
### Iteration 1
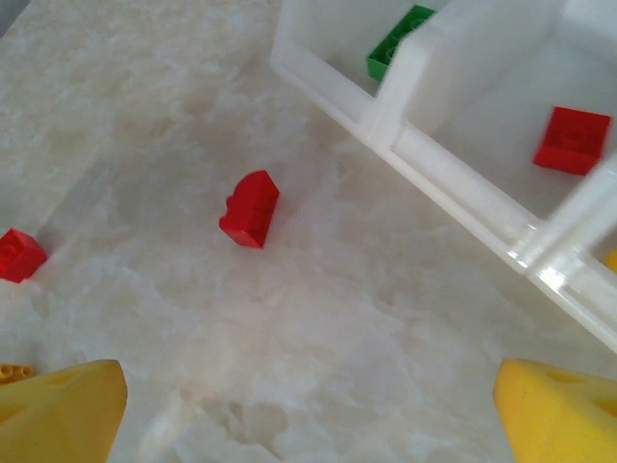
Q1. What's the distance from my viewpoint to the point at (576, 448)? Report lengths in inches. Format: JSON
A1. {"answer_in": 2.7}


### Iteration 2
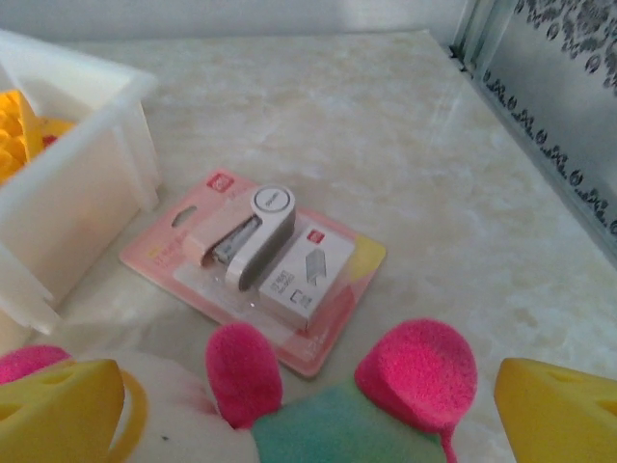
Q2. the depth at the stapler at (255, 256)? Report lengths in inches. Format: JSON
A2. {"answer_in": 7.9}

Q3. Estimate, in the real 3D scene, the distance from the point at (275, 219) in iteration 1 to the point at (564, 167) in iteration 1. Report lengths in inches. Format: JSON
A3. {"answer_in": 7.6}

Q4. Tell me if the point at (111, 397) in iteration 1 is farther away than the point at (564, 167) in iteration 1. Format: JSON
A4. {"answer": false}

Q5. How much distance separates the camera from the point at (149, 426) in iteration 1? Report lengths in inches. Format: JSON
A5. {"answer_in": 9.6}

